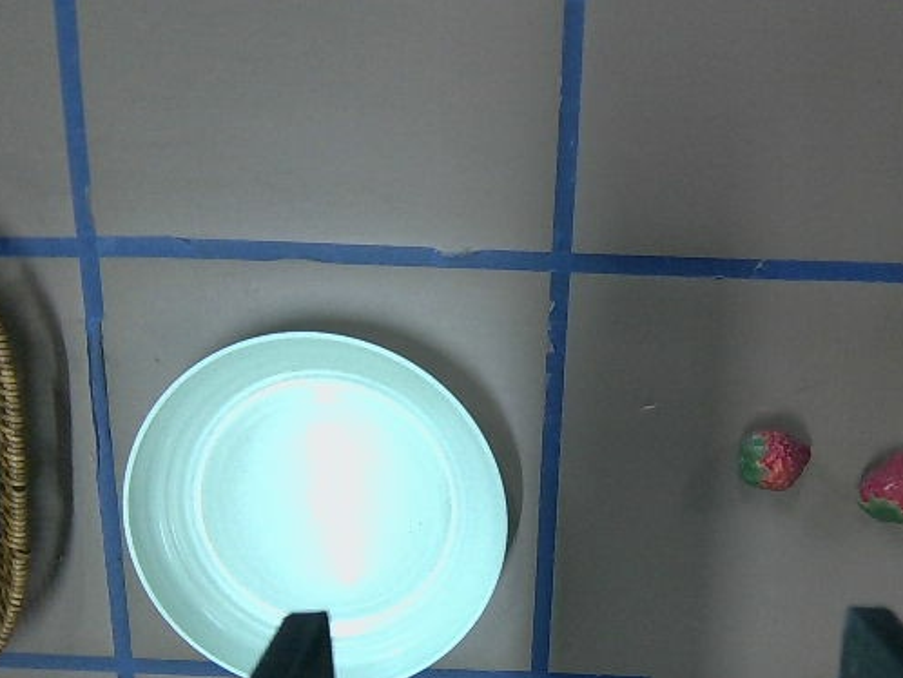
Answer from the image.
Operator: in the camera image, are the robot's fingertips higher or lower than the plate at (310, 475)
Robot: In the camera image, the robot's fingertips appear lower than the plate at (310, 475).
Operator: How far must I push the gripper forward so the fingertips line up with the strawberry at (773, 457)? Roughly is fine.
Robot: 11 in or so.
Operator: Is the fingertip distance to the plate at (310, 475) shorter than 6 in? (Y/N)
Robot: N
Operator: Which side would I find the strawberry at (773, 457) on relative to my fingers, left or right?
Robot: Should be right.
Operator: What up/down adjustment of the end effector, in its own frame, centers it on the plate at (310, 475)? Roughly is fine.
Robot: Shift 2 in down.
